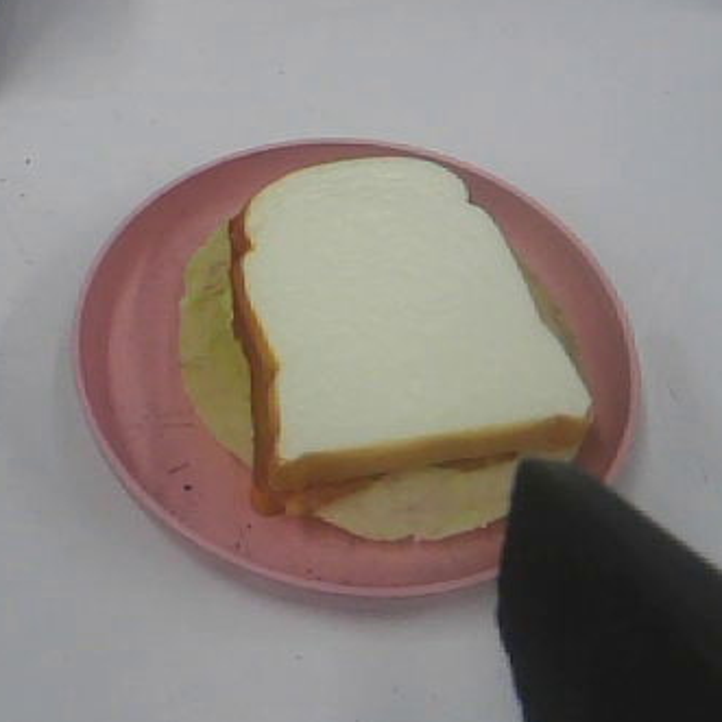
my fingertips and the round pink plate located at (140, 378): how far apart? 29.7 centimetres
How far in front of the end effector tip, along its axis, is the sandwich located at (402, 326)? 24.0 centimetres
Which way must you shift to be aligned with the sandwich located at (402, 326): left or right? right
